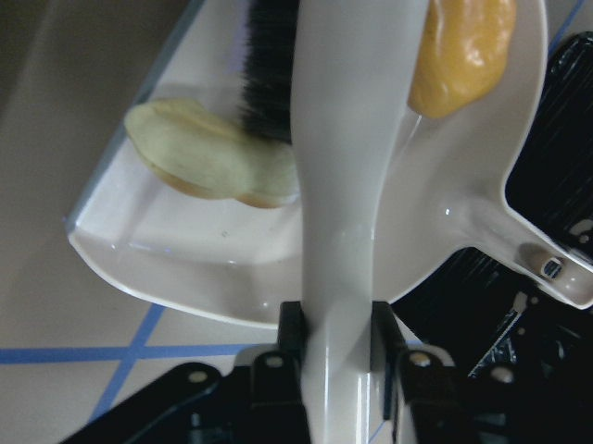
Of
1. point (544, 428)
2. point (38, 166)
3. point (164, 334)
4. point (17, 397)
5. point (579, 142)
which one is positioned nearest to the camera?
point (544, 428)

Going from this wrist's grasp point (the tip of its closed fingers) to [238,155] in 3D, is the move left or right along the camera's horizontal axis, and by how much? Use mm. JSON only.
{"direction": "left", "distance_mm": 40}

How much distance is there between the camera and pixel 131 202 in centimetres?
20.5

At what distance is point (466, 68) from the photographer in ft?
0.70

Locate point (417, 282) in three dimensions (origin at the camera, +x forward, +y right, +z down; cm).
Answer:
(25.0, 6.5, 3.6)

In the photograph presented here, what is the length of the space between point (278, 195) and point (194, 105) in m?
0.06

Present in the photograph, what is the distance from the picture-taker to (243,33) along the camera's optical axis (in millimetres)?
188

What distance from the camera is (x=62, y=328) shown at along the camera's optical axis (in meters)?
0.22

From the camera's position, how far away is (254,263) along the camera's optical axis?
0.902 feet

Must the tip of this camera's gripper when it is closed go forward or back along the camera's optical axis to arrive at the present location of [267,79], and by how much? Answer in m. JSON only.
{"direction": "forward", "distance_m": 0.032}

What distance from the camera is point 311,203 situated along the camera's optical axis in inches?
5.45

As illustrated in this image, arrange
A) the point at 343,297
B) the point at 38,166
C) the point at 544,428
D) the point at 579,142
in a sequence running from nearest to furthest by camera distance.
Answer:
the point at 544,428 → the point at 343,297 → the point at 38,166 → the point at 579,142

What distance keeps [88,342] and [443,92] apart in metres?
0.23

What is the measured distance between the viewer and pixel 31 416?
234mm

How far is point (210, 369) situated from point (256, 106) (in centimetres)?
12.7

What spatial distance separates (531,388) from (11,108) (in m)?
0.18

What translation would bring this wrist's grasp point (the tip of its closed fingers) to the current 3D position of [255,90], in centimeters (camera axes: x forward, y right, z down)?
(3.7, -3.4, -9.8)

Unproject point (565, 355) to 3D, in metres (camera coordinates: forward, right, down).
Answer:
(0.325, 0.197, 0.102)

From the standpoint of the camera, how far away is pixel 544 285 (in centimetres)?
30.1

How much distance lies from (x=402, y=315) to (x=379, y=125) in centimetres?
32.7

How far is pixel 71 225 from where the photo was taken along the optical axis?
0.631 feet

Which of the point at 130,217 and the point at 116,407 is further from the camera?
the point at 130,217

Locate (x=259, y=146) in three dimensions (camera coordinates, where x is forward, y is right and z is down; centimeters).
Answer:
(19.7, -2.0, -3.4)

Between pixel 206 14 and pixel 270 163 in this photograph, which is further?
pixel 270 163

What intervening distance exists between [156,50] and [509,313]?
1.081 ft

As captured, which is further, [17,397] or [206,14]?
[17,397]

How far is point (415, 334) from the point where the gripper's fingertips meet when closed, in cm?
27.9
